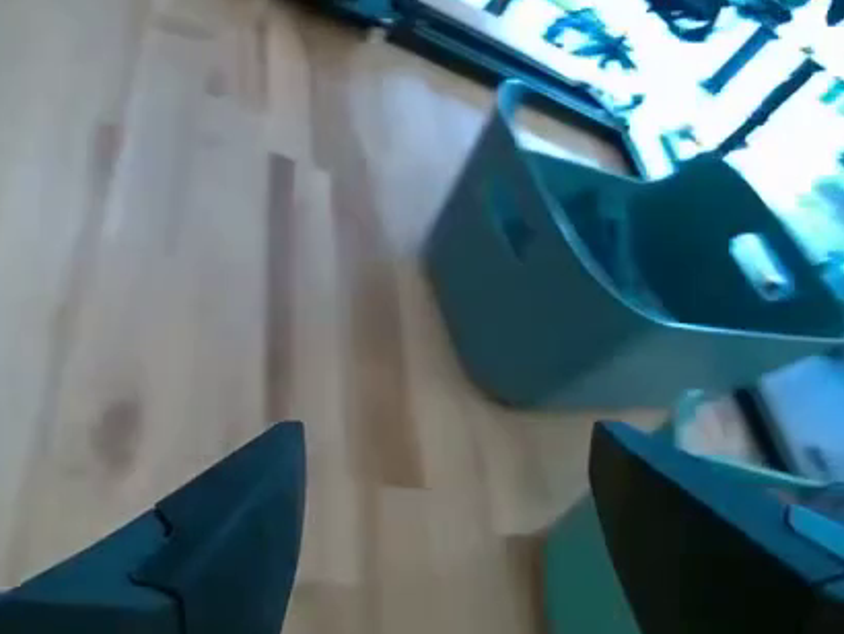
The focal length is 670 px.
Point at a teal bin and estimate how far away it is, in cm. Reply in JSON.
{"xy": [637, 320], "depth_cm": 31.9}
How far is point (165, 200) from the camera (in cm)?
37.4
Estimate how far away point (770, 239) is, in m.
0.51
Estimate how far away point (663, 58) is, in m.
3.39
